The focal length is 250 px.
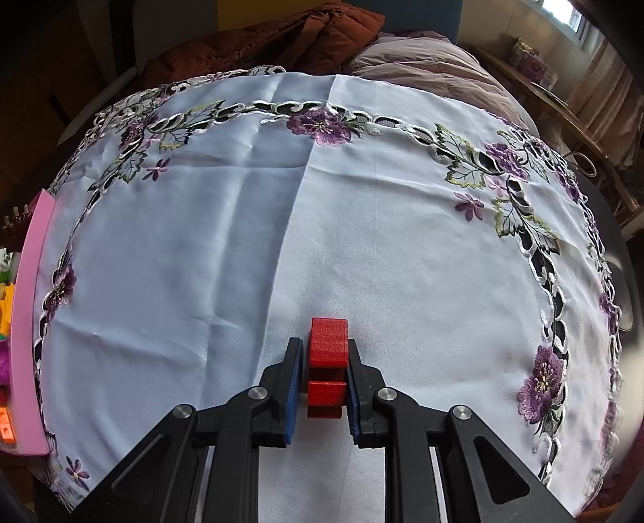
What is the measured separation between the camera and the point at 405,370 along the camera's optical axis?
0.396 ft

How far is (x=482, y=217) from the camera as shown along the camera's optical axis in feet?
0.533

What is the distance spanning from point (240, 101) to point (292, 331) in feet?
0.807

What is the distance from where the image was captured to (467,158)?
0.616ft

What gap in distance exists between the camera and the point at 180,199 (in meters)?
0.155

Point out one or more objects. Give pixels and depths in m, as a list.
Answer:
- embroidered white cloth (201,241): 0.143 m
- red plastic block (328,342): 0.100 m

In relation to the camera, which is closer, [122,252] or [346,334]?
[346,334]

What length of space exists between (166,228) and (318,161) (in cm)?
12.2

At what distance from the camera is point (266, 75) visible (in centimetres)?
24.0

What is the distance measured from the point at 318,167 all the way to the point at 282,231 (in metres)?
0.061

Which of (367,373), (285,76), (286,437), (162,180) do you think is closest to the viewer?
(286,437)

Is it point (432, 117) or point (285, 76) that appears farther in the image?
point (285, 76)

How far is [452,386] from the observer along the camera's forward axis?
117 millimetres

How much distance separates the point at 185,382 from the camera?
112mm

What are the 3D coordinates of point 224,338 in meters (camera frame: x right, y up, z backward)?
(-0.051, -0.030, -0.123)

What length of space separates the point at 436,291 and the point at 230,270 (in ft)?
0.404

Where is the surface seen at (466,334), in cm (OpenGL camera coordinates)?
(8.8, -3.2, -12.9)

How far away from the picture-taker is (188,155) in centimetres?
17.1
